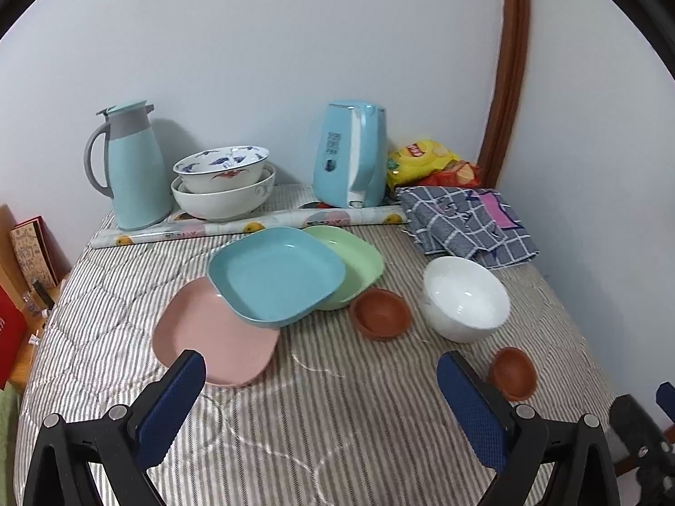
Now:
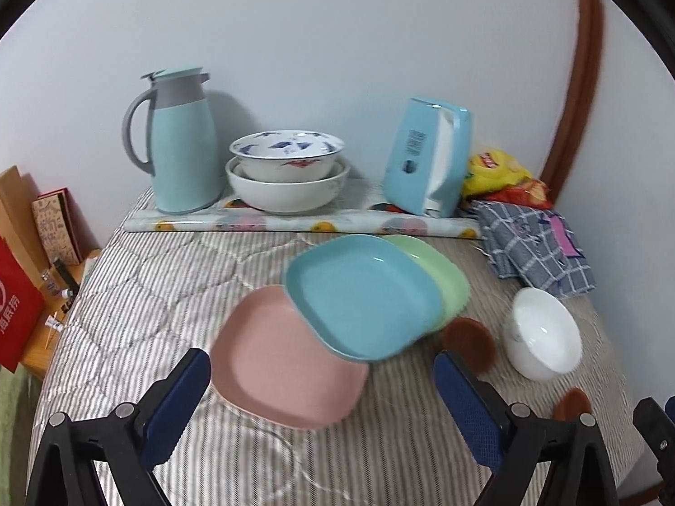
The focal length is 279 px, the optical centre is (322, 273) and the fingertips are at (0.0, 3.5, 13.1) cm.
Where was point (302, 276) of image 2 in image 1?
[224, 266]
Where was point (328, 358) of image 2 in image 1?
[246, 328]
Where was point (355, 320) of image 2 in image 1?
[269, 296]
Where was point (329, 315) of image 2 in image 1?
[247, 294]
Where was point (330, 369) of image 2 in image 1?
[247, 337]
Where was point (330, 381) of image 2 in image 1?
[248, 347]
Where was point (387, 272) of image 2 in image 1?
[300, 255]
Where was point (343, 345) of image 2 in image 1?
[256, 315]
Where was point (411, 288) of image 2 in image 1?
[321, 266]
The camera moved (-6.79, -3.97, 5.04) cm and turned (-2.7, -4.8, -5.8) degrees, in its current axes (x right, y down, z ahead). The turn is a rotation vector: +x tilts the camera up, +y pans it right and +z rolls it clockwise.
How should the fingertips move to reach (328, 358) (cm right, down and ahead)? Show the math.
Same point in image 1: (246, 328)
Lens distortion: small
Corrected for the turn = (246, 328) rotated by (2.7, 4.8, 5.8) degrees = (267, 307)
Shift in x = 267 − 328 = -61 px
Pixels from centre = 267 − 322 = -55 px
Depth = (focal length × move right − pixels from centre × move ahead) / shift = (279 × (-6.79) − (-55) × 5.04) / (-61) = (-1894.41 − (-277.2)) / (-61) = -1617.21 / (-61) = 26.5 cm
Right of the camera ≈ 0.6 cm
Down from the camera ≈ 8.4 cm
From the fingertips = (right, down, depth) − fingertips = (0.6, 8.4, 26.5) − (0.0, 3.5, 13.1) = (0.6, 4.9, 13.4) cm
Between the fingers? no
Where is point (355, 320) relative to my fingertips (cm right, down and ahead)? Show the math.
Same point in image 1: (269, 296)
Lens distortion: small
Corrected for the turn = (269, 296) rotated by (2.7, 4.8, 5.8) degrees = (292, 278)
Shift in x = 292 − 355 = -63 px
Pixels from centre = 292 − 322 = -30 px
Depth = (focal length × move right − pixels from centre × move ahead) / shift = (279 × (-6.79) − (-30) × 5.04) / (-63) = (-1894.41 − (-151.2)) / (-63) = -1743.21 / (-63) = 27.7 cm
Right of the camera ≈ 3.3 cm
Down from the camera ≈ 4.8 cm
From the fingertips = (right, down, depth) − fingertips = (3.3, 4.8, 27.7) − (0.0, 3.5, 13.1) = (3.3, 1.3, 14.6) cm
Between the fingers? no
